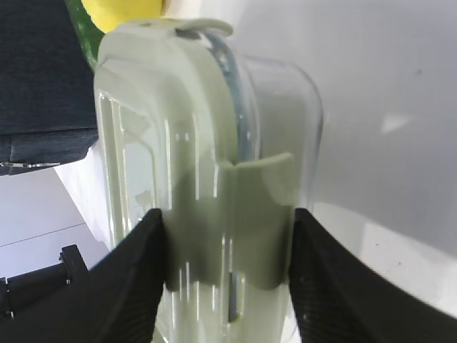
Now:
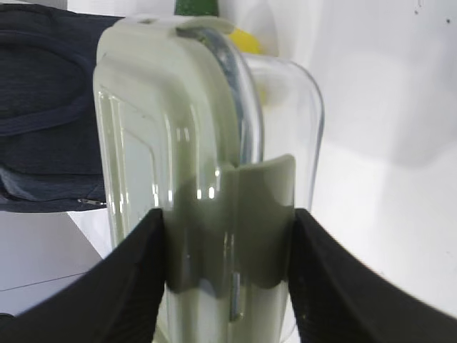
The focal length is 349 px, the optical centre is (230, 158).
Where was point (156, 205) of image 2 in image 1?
moved
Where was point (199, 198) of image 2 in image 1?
moved
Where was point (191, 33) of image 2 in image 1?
moved
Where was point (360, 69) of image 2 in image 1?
out of view
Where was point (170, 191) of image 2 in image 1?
moved
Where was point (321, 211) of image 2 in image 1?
hidden
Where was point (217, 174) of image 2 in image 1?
moved
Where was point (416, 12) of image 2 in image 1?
out of view
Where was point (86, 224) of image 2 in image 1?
[66, 181]
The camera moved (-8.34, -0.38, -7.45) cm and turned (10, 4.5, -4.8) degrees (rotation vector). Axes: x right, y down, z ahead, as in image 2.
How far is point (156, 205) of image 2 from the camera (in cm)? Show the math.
Same point in image 1: it moved, so can't triangulate
Depth by eye: about 11.5 cm
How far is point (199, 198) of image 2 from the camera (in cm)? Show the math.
Same point in image 1: it moved, so can't triangulate
Depth by eye: about 9.1 cm
